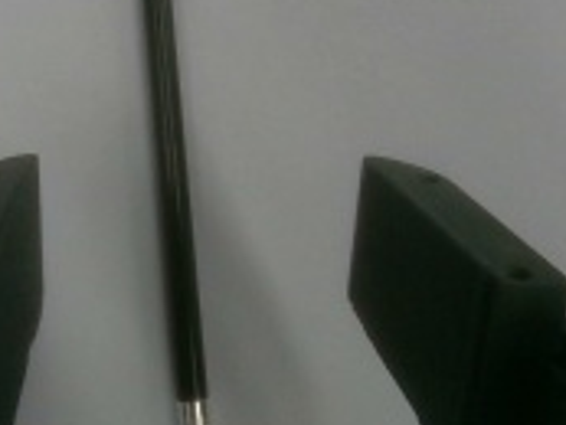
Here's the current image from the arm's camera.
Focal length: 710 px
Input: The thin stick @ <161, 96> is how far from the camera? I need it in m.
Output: 0.141m, roughly.
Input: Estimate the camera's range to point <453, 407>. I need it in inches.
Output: Roughly 3.3in.
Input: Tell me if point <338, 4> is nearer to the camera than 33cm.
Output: Yes.
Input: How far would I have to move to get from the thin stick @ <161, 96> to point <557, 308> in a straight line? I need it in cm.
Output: 8.7cm or so.
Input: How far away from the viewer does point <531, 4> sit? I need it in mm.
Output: Point <531, 4> sits about 172mm away.
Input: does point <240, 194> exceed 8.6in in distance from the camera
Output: No.
